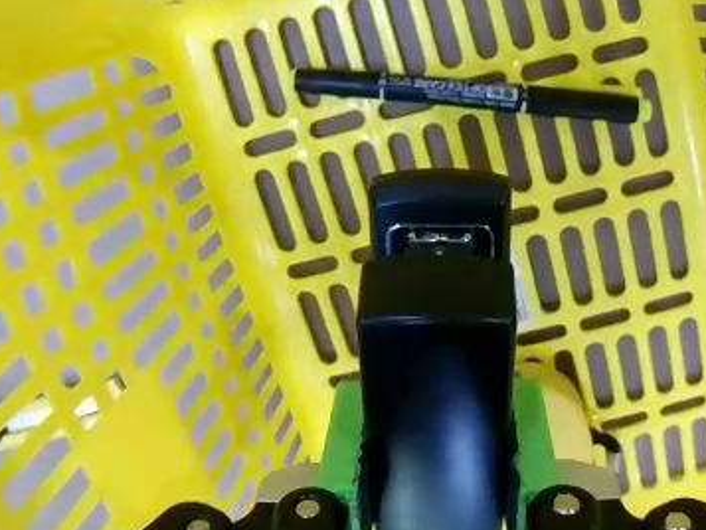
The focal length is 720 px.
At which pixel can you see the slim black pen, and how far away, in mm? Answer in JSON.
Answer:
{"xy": [467, 91], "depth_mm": 248}

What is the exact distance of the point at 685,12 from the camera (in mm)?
228

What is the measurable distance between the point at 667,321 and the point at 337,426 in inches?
8.02

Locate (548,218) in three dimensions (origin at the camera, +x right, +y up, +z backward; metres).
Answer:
(0.076, 0.018, -0.272)

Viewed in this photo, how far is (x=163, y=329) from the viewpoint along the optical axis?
22.9cm

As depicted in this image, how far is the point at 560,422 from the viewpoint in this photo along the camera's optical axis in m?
0.277

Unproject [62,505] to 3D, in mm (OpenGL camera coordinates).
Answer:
(-76, -63, -170)

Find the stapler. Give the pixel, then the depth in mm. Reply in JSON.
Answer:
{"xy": [436, 402], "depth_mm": 116}

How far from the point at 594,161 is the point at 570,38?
4.9 cm

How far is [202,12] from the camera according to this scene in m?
0.254

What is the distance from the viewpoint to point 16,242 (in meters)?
0.174

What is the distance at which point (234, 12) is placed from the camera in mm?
256

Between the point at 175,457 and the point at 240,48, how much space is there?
0.151 meters

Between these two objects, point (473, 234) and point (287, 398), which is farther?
point (287, 398)

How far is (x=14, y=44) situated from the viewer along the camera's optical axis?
0.173 meters

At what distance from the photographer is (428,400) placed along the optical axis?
11.6 centimetres

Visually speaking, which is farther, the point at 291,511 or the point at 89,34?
the point at 89,34

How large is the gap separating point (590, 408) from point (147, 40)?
23.5 centimetres

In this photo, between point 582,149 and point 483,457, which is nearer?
point 483,457
